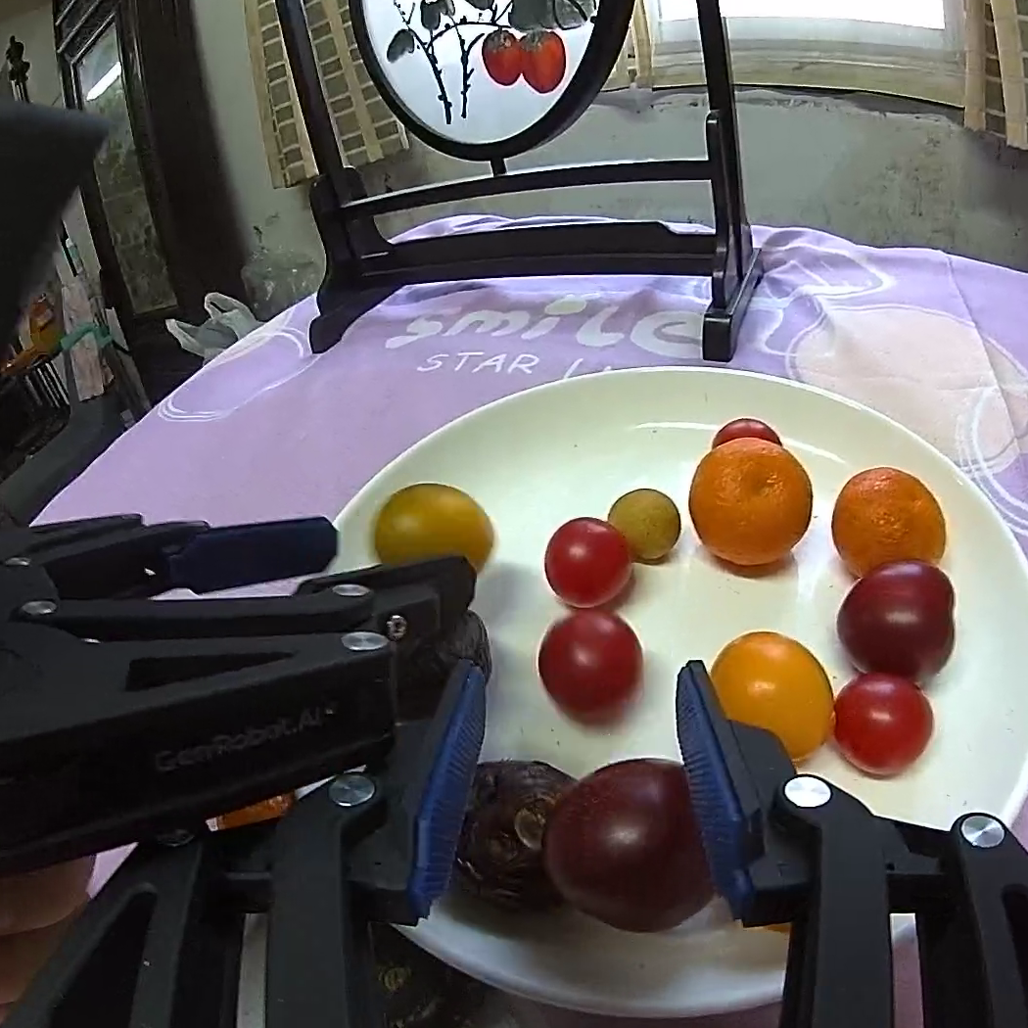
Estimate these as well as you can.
Prompt: If a scanner bar swept this photo starting at its right side, which would it pass over later, the mandarin located at (750, 496) or the red tomato located at (586, 553)? Answer in JSON.
Response: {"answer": "the red tomato"}

Prompt: If a divider were set up midway between the mandarin located at (750, 496) and the red tomato located at (586, 553), which compartment would the mandarin located at (750, 496) end up in, from the camera's view: right or left? Answer in JSON.
Response: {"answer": "right"}

